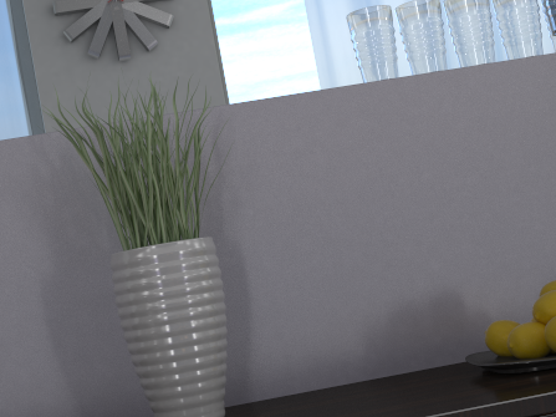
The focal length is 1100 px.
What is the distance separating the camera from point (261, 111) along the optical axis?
1681 millimetres

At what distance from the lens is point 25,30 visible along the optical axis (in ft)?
15.5

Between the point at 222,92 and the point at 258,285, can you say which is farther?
the point at 222,92

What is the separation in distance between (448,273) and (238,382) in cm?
36

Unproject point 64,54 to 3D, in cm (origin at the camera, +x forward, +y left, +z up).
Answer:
(450, 88, 63)

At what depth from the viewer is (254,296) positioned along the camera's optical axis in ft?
5.42

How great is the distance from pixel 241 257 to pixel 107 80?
118 inches

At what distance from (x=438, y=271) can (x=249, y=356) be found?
0.32m

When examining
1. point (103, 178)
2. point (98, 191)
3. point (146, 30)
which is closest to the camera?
point (98, 191)

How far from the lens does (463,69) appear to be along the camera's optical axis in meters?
1.75

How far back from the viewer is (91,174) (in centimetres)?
162

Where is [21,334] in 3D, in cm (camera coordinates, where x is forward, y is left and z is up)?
(158, 37, -18)

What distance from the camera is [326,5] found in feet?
15.9

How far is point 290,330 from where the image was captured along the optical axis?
1.66m

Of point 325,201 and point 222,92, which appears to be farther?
point 222,92

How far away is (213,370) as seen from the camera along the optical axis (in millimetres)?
1458

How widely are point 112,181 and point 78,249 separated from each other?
19 cm

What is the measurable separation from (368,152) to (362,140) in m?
0.02

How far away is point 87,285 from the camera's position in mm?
1607

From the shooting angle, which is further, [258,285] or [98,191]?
[258,285]

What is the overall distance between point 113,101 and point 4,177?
9.72ft

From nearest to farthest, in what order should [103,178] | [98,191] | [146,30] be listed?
[98,191] < [103,178] < [146,30]

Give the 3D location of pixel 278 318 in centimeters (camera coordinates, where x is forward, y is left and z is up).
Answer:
(166, 0, -16)
